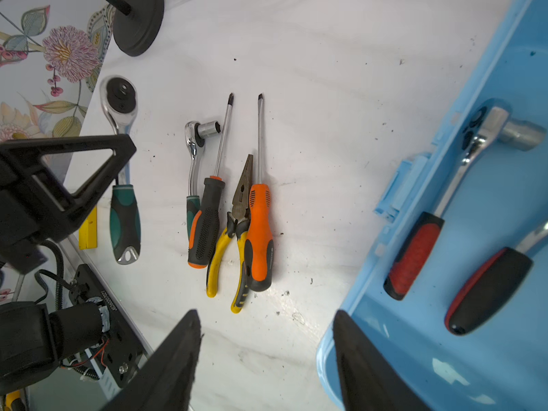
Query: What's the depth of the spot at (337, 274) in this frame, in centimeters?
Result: I'd estimate 22.3 cm.
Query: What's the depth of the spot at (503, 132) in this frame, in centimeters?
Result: I'd estimate 16.3 cm.
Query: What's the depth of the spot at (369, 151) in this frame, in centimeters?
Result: I'd estimate 21.4 cm.
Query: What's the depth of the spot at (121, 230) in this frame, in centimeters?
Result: I'd estimate 18.8 cm.
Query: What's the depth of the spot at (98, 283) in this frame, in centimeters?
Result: I'd estimate 37.7 cm.
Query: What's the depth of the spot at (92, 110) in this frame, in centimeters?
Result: I'd estimate 41.9 cm.
